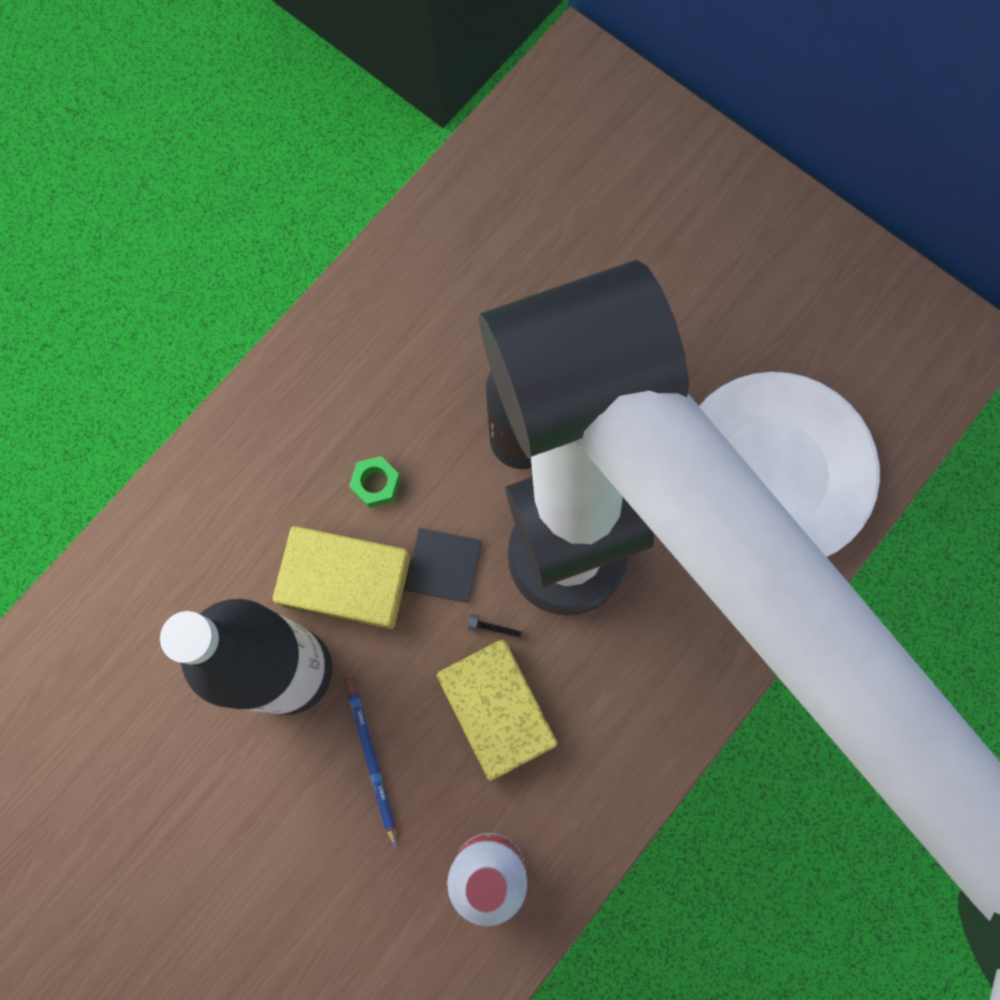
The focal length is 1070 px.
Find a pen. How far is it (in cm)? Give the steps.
Position in the image: (370, 758)
Edge pixels: (348, 678), (395, 845)
Span in the image = sqrt((395 - 348)**2 + (845 - 678)**2) = 173 px
Real span ~ 14.4 cm
Distance from the camera = focal length * real span / span in the image = 1070 * 14.4 / 173 = 89.1 cm
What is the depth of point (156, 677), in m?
0.926
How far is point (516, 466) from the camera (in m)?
0.956
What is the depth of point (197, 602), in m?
0.940
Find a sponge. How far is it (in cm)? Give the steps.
Position in the image: (496, 709)
Edge pixels: (469, 656), (523, 763)
Span in the image = sqrt((523 - 469)**2 + (763 - 656)**2) = 120 px
Real span ~ 9.8 cm
Distance from the camera = focal length * real span / span in the image = 1070 * 9.8 / 120 = 87.4 cm
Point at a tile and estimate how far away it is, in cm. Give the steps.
Position in the image: (443, 565)
Edge pixels: (412, 558), (474, 571)
Span in the image = sqrt((474 - 412)**2 + (571 - 558)**2) = 63 px
Real span ~ 5.6 cm
Distance from the camera = focal length * real span / span in the image = 1070 * 5.6 / 63 = 95.1 cm
